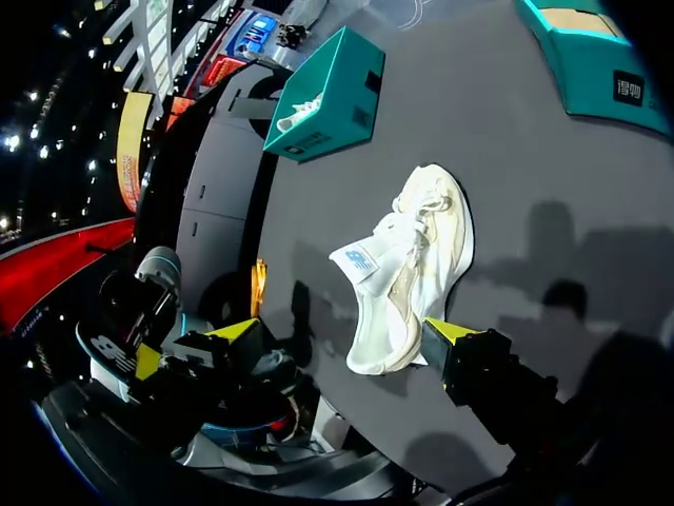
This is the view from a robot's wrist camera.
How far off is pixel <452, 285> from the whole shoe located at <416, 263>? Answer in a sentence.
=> Pixel <452, 285> lies at a distance from the whole shoe located at <416, 263> of about 3.3 inches.
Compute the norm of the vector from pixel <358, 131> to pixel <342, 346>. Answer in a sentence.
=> The distance from pixel <358, 131> to pixel <342, 346> is 18.0 inches.
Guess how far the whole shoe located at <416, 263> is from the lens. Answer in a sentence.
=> Relative to the camera, the whole shoe located at <416, 263> sits at a depth of 9.1 inches.
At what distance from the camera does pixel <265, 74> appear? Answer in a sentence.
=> Pixel <265, 74> has a depth from the camera of 86.5 inches.
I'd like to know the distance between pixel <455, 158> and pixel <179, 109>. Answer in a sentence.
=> The distance from pixel <455, 158> to pixel <179, 109> is 269.0 inches.
